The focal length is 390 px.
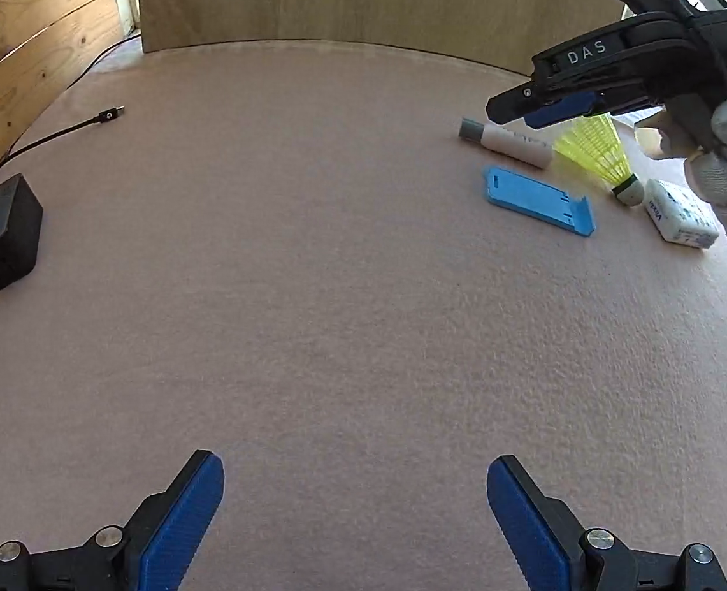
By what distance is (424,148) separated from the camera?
262 millimetres

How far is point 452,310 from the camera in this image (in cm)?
19.0

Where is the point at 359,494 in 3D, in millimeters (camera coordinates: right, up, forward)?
(-1, -77, 139)

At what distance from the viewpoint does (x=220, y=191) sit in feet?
0.725

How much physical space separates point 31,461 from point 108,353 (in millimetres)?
69

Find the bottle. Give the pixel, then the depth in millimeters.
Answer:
[507,143], 258 millimeters

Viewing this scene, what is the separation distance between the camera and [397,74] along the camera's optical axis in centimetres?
33.1

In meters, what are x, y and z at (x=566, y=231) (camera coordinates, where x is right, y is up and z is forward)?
(0.133, 0.045, 0.233)

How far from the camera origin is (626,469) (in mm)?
150

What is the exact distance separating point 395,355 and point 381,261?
0.053 metres

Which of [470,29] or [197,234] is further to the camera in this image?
[470,29]

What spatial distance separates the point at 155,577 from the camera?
5.5cm

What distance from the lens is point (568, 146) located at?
0.864ft

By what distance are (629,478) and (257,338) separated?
0.196m

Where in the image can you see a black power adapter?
(4, 232)

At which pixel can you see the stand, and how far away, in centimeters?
(539, 203), 23.8 centimeters

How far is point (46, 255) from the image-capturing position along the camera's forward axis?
0.612ft

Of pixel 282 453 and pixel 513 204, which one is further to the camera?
pixel 513 204

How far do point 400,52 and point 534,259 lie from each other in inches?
11.55

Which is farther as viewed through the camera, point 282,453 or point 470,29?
point 470,29
